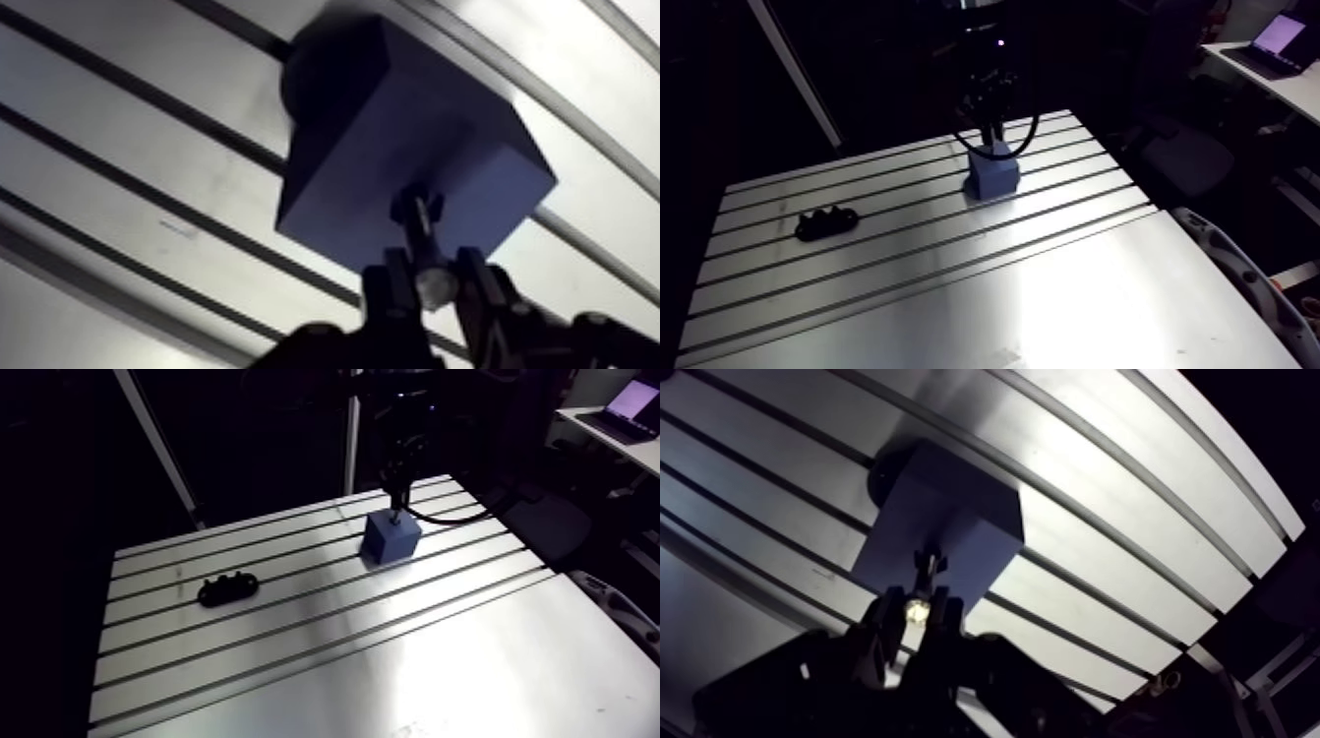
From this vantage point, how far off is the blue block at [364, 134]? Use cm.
19.2 centimetres.
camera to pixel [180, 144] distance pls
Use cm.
27.6 centimetres.
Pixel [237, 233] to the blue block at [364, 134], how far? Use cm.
13.8 centimetres.
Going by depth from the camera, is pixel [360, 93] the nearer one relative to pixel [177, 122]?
Yes.
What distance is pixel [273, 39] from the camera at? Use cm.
25.6 centimetres.
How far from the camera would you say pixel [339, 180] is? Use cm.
20.0 centimetres.
